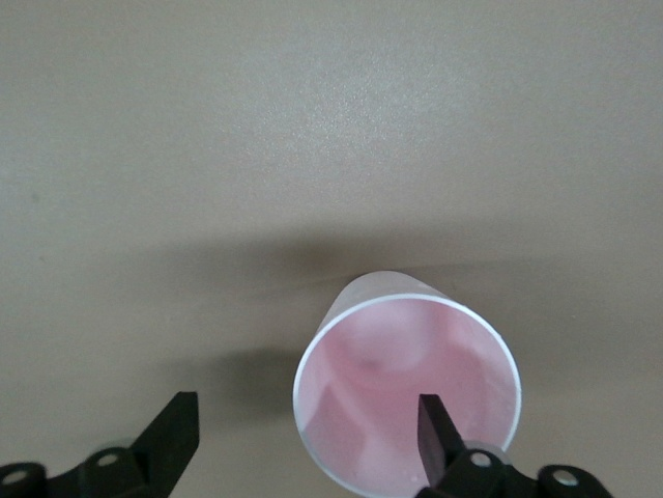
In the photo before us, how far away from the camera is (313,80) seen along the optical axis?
19.0 centimetres

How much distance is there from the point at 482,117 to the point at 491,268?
75 mm

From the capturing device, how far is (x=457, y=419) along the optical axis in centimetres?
16.5

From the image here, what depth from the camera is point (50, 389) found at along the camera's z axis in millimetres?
219

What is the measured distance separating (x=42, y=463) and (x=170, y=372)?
94mm

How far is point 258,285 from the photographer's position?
0.684 ft

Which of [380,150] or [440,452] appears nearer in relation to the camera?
[440,452]

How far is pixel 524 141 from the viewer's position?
7.67 inches

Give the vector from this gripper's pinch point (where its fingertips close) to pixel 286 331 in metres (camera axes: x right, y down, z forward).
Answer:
(-0.015, -0.021, 0.048)

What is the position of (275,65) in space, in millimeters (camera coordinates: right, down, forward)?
(-28, -89, 189)

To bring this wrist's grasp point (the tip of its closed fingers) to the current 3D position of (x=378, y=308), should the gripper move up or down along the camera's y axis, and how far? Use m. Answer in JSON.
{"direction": "up", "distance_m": 0.034}

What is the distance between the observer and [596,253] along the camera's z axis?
0.204 m

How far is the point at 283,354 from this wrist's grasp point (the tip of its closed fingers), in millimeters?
54

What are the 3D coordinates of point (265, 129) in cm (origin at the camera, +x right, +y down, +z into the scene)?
(-3.3, -6.0, 19.5)

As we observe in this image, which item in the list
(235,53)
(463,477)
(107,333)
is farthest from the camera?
(107,333)

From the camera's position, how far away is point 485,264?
0.206 meters

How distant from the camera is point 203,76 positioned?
0.190 metres

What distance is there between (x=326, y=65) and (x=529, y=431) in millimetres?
221

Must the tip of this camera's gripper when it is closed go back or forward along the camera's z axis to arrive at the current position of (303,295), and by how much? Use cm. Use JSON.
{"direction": "forward", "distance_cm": 4.5}

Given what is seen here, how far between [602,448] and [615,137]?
0.169m

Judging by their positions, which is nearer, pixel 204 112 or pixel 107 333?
pixel 204 112

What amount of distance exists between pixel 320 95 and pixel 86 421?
0.712 feet

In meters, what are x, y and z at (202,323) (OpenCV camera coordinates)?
(-0.070, 0.037, 0.212)

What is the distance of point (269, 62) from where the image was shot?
0.189 meters

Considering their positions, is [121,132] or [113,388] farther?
[113,388]

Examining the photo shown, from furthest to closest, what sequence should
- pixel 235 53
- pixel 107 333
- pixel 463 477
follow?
1. pixel 107 333
2. pixel 235 53
3. pixel 463 477

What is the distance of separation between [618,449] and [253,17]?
0.977 feet
